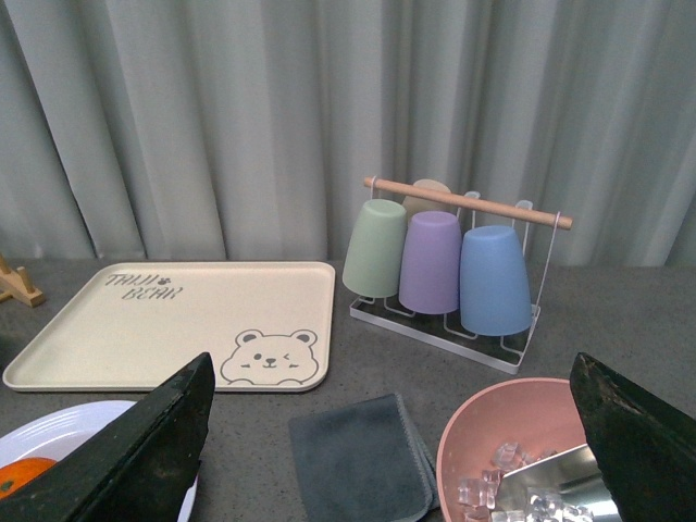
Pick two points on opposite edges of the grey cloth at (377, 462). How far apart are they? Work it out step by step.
Actual size: about 12.0 cm
Endpoints: (299, 481), (427, 451)
Size in pixels = sqrt((427 - 299)^2 + (481 - 451)^2) = 131 px
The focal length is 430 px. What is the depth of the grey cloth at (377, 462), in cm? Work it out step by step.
Depth = focal length * actual size / size in pixels = 430 * 12.0 / 131 = 39.4 cm
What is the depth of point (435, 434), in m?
0.433
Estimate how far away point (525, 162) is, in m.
0.649
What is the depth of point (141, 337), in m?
0.571
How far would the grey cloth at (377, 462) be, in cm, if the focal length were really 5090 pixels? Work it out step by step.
Depth = focal length * actual size / size in pixels = 5090 * 12.0 / 131 = 466.3 cm
